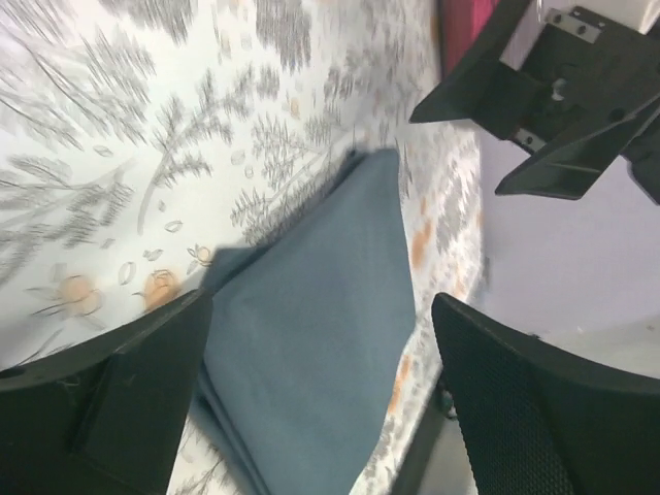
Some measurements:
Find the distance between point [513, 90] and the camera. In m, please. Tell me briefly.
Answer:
0.316 m.
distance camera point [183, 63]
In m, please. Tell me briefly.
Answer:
0.187 m or so.
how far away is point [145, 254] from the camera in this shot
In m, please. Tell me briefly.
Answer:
0.179 m, roughly.
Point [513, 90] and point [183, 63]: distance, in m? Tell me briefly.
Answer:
About 0.254 m apart.
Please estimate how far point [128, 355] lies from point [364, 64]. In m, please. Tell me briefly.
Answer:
Estimated: 0.317 m.
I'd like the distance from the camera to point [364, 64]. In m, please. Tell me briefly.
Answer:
Approximately 0.338 m.
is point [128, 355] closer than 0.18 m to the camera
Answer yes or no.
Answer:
yes
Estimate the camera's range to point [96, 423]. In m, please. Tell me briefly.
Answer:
About 0.077 m.
